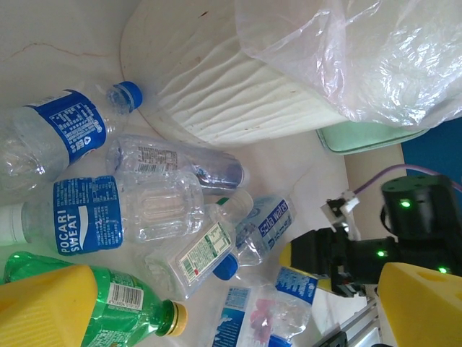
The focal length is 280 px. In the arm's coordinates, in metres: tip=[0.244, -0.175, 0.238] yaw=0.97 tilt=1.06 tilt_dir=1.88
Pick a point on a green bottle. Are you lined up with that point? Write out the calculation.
Green bottle: at (119, 304)
Where the gripper would land, going straight down: (45, 271)
Error right in the image ≈ 0.040 m
Error up in the image ≈ -0.025 m
Image right, in the arm's axes = (cos(yaw), sin(yaw)) = (cos(0.97), sin(0.97)) = (0.565, 0.825)
Image up, in the arm's axes = (-sin(yaw), cos(yaw)) = (-0.825, 0.565)
Move = error right × image right + error up × image up = 0.040 × (0.565, 0.825) + (-0.025) × (-0.825, 0.565) = (0.043, 0.019) m
Target = tip + move = (0.244, -0.175) + (0.043, 0.019) = (0.287, -0.156) m
Length of the move = √(0.043² + 0.019²) = 0.047 m
Lined up (within 0.02 m)? 0.047 ≥ 0.02, so no
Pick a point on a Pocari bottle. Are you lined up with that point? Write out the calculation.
Pocari bottle: at (109, 212)
Where the gripper would land, going straight down: (45, 271)
Error right in the image ≈ 0.020 m
Error up in the image ≈ 0.044 m
Image right, in the arm's axes = (cos(yaw), sin(yaw)) = (cos(0.97), sin(0.97)) = (0.565, 0.825)
Image up, in the arm's axes = (-sin(yaw), cos(yaw)) = (-0.825, 0.565)
Move = error right × image right + error up × image up = 0.020 × (0.565, 0.825) + 0.044 × (-0.825, 0.565) = (-0.025, 0.041) m
Target = tip + move = (0.244, -0.175) + (-0.025, 0.041) = (0.219, -0.134) m
Length of the move = √((-0.025)² + 0.041²) = 0.048 m
Lined up (within 0.02 m)? 0.048 ≥ 0.02, so no
